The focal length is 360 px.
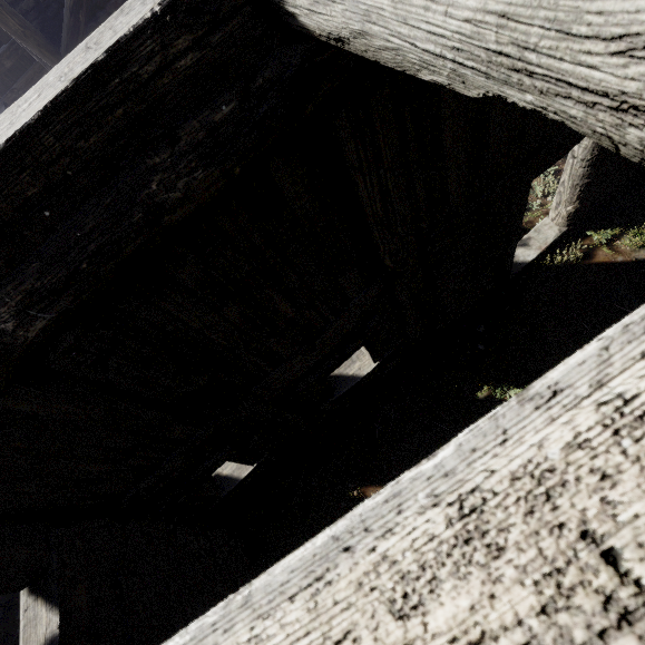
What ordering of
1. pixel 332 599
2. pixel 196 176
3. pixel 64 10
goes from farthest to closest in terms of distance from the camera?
pixel 64 10, pixel 196 176, pixel 332 599

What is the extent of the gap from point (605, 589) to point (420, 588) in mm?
165

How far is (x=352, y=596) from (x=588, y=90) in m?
0.94

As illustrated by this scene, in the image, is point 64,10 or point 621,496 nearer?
point 621,496

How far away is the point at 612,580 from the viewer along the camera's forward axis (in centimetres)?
32

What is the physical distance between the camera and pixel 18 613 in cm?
469

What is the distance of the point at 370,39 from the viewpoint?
1.16 metres

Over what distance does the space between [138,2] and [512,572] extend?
2.19m

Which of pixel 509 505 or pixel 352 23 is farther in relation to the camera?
pixel 352 23

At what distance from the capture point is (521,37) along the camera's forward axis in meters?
0.73

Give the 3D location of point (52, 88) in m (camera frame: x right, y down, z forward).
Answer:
(-1.12, -0.97, 1.47)

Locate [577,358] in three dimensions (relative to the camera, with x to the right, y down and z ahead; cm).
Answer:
(28, 4, 39)

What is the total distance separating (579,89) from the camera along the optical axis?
71 cm

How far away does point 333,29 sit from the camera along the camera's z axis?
1.29 m

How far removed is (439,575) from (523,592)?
0.25 feet

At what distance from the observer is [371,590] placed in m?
0.38

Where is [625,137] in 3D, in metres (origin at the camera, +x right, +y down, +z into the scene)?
(0.60, -0.37, 0.72)

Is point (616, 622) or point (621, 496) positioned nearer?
point (616, 622)

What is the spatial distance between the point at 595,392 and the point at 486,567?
211 mm

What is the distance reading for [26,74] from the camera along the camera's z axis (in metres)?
10.0

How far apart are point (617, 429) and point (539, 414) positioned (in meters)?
0.07

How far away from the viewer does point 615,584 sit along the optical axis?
12.7 inches

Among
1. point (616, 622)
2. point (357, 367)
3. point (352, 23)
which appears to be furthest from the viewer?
point (357, 367)
